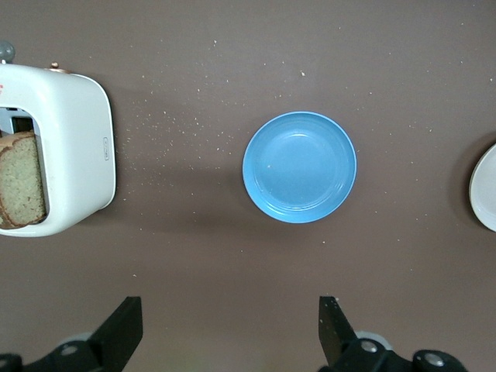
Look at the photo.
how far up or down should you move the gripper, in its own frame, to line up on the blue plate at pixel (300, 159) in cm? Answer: 8.3cm up
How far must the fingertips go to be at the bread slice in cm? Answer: 33.1cm
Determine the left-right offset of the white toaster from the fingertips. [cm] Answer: 22.9cm left
